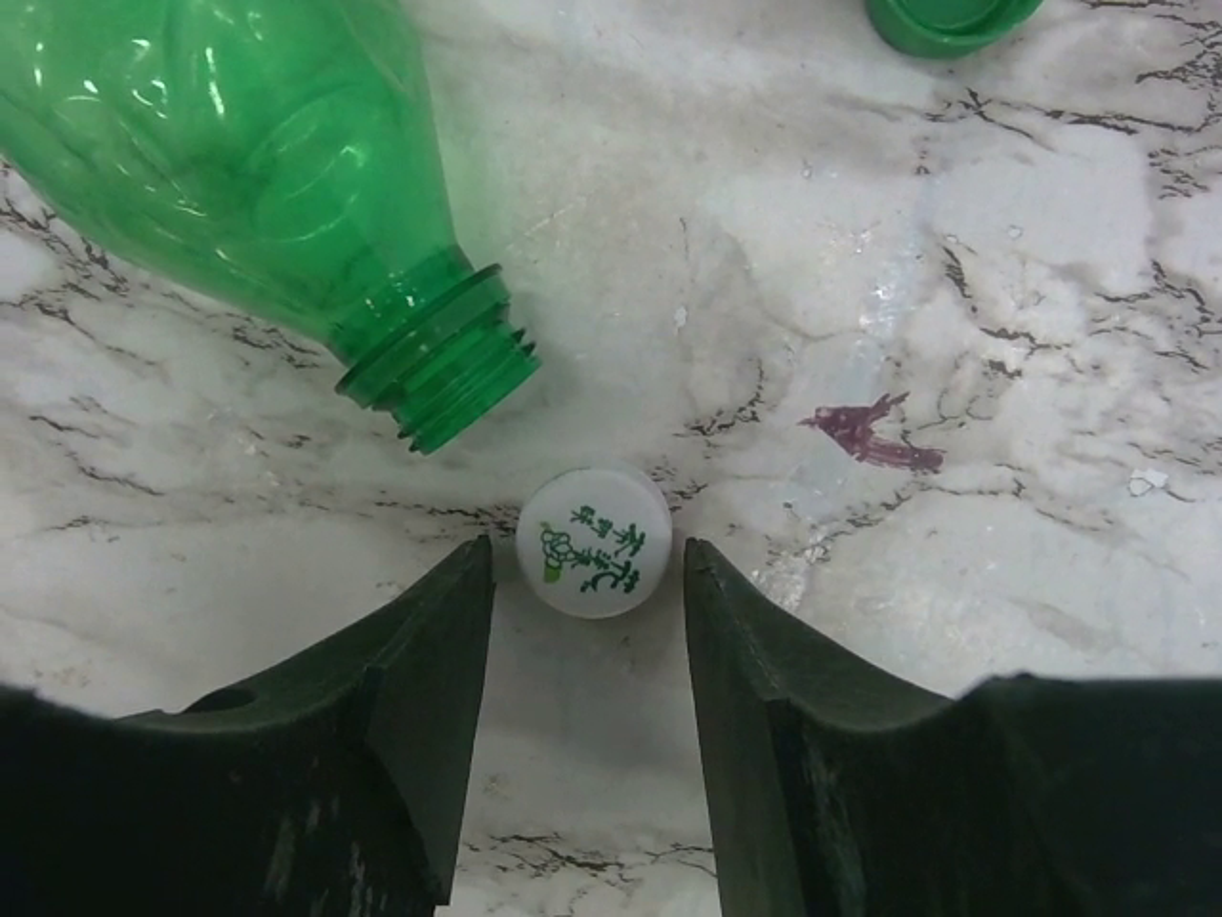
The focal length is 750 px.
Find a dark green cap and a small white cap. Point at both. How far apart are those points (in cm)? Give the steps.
Dark green cap: pixel (940, 37), depth ~ 12.8 cm
Small white cap: pixel (596, 533), depth ~ 14.2 cm
Gap in the image plane ~ 10.6 cm
Depth gap = 14.2 - 12.8 = 1.4 cm
Straight-line distance = sqrt(gap in the image plane**2 + depth gap**2) = sqrt(10.6**2 + 1.4**2) = 10.7 cm
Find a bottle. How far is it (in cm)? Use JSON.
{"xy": [239, 144], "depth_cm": 9.3}
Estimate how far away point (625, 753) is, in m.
0.161
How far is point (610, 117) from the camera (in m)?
0.139
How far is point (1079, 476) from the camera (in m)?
0.149
